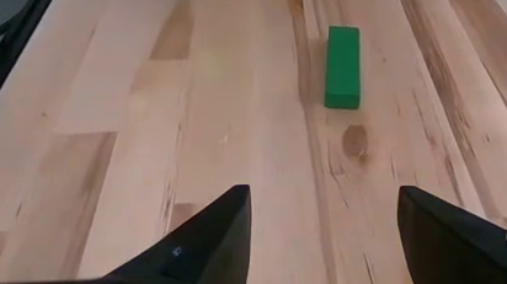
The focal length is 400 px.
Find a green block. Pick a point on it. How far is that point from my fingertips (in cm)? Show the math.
Where the fingertips would meet: at (336, 202), depth ~ 10.9 cm
Green block: at (341, 64), depth ~ 28.4 cm
Forward = object depth - fingertip depth = 28.4 - 10.9 = 17.5 cm
Right of the fingertips ~ 2.0 cm
Down from the fingertips ~ -6.8 cm
Straight-line distance = sqrt(forward**2 + right**2 + down**2) = sqrt(17.5**2 + 2.0**2 + (-6.8)**2) = 18.9 cm
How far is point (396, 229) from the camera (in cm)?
21.9
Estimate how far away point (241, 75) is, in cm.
29.7
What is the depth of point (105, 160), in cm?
24.8
